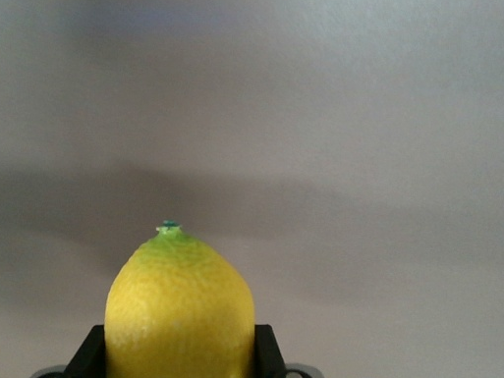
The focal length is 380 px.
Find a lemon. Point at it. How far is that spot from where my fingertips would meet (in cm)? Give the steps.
Where the fingertips would meet: pixel (182, 339), depth ≈ 16.4 cm
Lemon: pixel (180, 316), depth ≈ 13.4 cm
Forward = object depth - fingertip depth = 13.4 - 16.4 = -3.0 cm
Right of the fingertips ≈ 0.1 cm
Down from the fingertips ≈ -1.9 cm
Straight-line distance = √(forward² + right² + down²) = √((-3.0)² + 0.1² + (-1.9)²) = 3.6 cm
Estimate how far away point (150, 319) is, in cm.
13.5
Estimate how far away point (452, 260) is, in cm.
23.8
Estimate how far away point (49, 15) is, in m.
0.19
